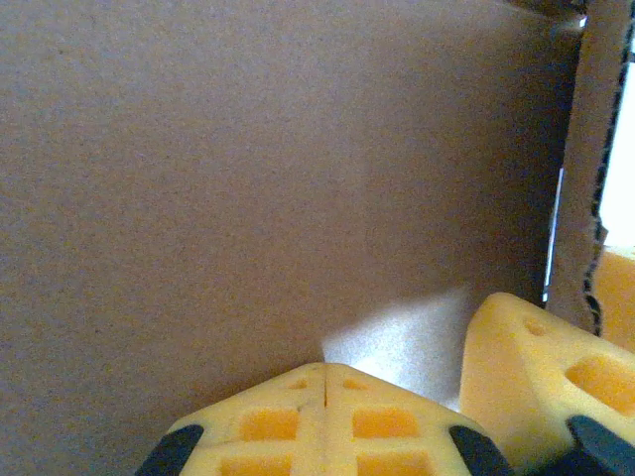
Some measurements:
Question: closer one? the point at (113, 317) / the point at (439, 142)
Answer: The point at (113, 317).

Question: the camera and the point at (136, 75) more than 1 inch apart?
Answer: Yep.

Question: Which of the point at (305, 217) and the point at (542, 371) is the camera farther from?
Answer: The point at (305, 217).

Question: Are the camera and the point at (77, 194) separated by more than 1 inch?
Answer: Yep.

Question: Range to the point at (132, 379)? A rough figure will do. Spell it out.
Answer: Three inches.

